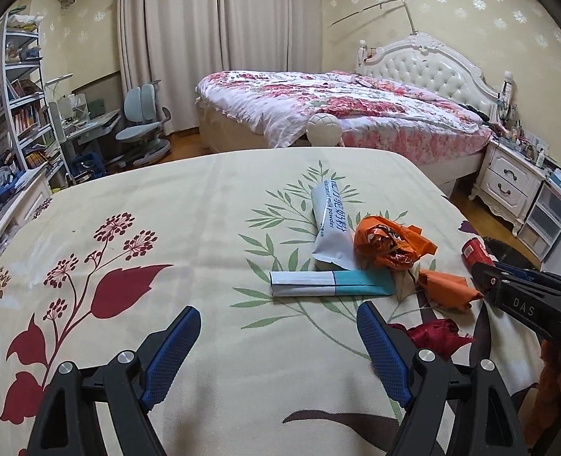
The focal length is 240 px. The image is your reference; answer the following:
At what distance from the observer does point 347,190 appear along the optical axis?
28.0cm

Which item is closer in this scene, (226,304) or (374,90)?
(226,304)

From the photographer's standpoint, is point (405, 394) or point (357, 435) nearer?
point (405, 394)

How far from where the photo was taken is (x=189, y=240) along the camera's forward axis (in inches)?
8.39

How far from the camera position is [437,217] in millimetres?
245

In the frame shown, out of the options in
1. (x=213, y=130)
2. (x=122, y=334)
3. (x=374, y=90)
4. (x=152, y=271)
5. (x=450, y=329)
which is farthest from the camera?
(x=213, y=130)

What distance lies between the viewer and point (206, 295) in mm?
166

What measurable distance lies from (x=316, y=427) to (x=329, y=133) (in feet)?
1.957

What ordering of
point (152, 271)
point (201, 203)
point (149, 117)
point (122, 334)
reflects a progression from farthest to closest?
1. point (149, 117)
2. point (201, 203)
3. point (152, 271)
4. point (122, 334)

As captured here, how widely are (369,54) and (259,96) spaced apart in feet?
7.788

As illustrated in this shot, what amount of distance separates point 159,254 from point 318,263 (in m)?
0.142

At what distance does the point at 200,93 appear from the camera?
158.0cm

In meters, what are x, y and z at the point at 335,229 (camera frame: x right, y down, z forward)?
(0.044, 0.001, 0.189)

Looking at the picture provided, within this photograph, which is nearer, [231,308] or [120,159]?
[231,308]

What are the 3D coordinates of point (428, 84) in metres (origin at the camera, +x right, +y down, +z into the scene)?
(1.456, -1.450, 1.700)

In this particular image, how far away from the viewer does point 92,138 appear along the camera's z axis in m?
1.405

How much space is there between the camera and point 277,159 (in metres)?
0.348

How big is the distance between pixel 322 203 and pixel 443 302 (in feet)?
0.438

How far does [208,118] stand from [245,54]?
1.341 metres

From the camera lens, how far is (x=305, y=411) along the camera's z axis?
103mm

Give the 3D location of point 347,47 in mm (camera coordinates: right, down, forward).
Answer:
(909, -2465, 2444)

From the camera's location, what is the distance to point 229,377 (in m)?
0.119

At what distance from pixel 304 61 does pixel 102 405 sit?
11.455 feet
